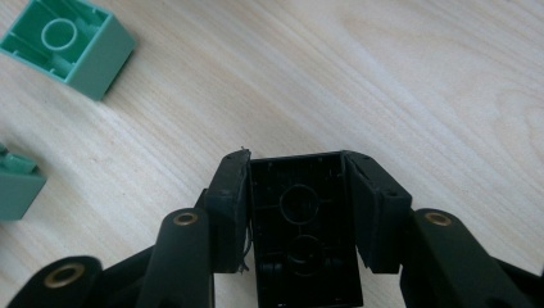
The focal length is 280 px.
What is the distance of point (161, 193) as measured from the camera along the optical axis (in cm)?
11.4

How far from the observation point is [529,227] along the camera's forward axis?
0.110 meters

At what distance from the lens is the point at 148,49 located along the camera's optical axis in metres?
0.127

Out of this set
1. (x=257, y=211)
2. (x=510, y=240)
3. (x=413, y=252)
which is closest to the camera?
(x=413, y=252)

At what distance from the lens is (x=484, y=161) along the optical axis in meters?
0.115

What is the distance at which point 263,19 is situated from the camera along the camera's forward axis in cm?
12.9

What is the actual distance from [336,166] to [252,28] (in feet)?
0.257

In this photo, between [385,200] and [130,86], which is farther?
[130,86]

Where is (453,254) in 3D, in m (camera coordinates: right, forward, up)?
(0.035, 0.054, -0.020)

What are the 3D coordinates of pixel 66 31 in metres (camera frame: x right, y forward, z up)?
(-0.081, 0.109, 0.048)

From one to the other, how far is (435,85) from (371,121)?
0.034 metres

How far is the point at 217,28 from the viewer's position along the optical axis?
128mm

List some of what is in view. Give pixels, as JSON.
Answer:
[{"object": "black building brick", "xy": [304, 225]}]

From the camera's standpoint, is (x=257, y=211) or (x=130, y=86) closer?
(x=257, y=211)

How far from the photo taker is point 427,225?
0.063 meters

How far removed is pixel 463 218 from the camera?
111 millimetres

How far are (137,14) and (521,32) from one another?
0.579 ft

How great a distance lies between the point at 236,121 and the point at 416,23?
9.4 cm
